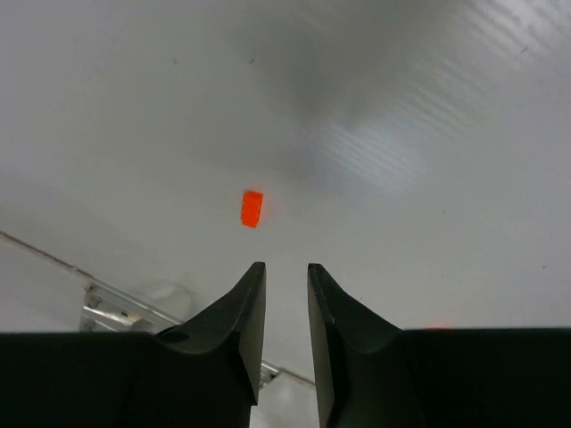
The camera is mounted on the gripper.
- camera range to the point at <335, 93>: 17cm
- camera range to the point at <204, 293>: 30cm
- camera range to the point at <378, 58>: 16cm
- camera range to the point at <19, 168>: 25cm
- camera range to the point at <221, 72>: 18cm
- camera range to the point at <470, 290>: 23cm
